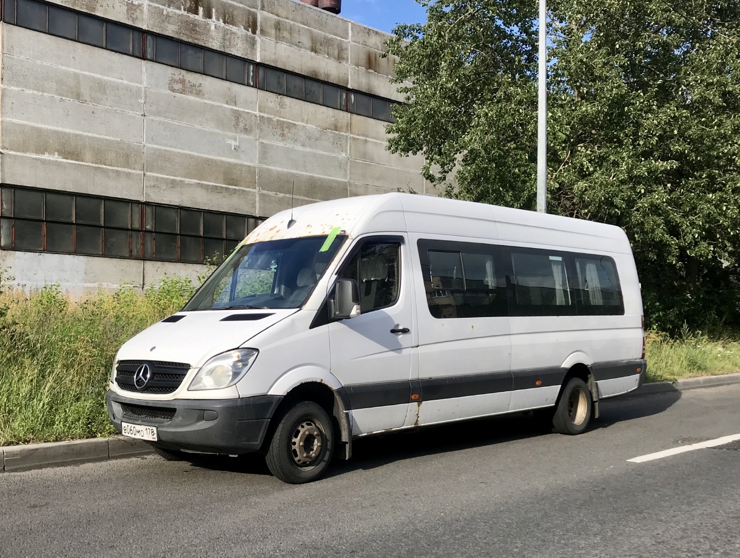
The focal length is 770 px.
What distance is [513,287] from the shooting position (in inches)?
330

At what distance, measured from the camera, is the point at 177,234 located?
2654cm

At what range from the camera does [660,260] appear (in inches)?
804

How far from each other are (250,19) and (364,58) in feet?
17.6

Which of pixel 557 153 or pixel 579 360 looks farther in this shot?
pixel 557 153

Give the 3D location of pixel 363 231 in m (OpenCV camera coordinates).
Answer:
(-0.06, -0.42, 6.98)

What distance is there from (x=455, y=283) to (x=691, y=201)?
424 inches

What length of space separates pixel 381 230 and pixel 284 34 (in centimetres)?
2372

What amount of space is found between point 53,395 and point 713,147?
14104mm

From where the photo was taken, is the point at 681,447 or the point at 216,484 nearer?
the point at 216,484

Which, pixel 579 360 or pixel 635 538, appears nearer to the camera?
pixel 635 538

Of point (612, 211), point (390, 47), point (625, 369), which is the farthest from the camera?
point (390, 47)

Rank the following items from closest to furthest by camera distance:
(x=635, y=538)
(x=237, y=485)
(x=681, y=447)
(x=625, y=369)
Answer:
(x=635, y=538)
(x=237, y=485)
(x=681, y=447)
(x=625, y=369)

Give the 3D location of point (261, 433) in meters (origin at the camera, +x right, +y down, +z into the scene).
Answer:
(-0.85, 1.21, 6.03)

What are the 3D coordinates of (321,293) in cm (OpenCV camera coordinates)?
(-41, 12, 654)

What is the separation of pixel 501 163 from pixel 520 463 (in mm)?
10328

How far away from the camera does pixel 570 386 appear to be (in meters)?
9.05

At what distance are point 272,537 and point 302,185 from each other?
83.0 ft

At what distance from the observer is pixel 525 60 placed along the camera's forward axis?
62.2 feet

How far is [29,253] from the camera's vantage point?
905 inches

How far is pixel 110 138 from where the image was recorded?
24538 mm

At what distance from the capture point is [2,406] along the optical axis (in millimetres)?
7447

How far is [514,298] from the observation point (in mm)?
8381
